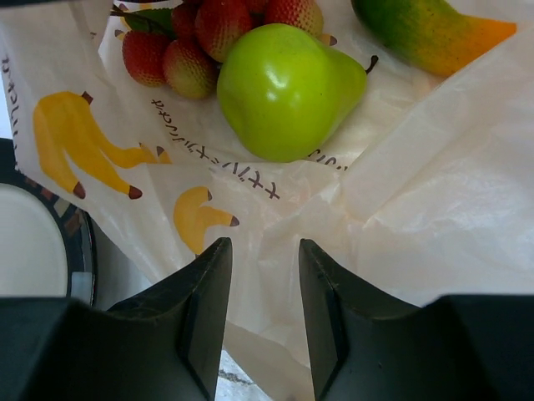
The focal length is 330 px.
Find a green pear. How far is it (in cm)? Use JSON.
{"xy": [289, 91], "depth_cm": 16.9}
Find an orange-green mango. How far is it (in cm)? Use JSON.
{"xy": [426, 33], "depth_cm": 18.8}
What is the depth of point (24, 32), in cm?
14.3
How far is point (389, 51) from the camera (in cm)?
21.8
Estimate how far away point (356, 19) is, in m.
0.23
